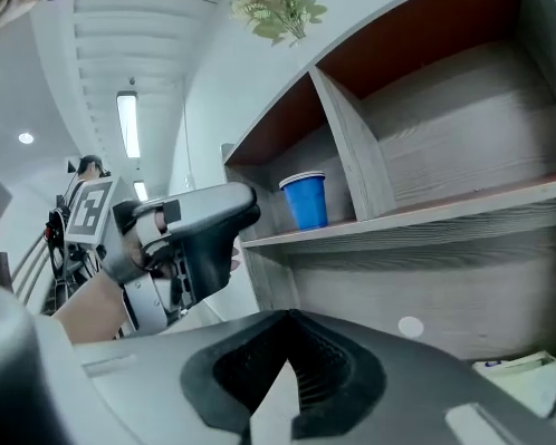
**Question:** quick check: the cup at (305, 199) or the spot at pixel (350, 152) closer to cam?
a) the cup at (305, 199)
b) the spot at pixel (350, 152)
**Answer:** b

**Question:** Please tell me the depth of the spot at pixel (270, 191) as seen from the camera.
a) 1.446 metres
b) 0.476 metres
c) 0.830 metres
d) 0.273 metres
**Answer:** b

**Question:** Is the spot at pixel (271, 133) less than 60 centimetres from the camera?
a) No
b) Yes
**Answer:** b

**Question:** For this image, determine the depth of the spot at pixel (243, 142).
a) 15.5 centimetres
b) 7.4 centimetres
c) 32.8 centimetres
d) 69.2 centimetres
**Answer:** c

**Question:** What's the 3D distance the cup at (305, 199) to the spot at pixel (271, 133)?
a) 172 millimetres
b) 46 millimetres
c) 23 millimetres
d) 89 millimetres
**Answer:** a

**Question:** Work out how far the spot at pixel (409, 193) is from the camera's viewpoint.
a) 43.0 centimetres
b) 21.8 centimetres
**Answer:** b

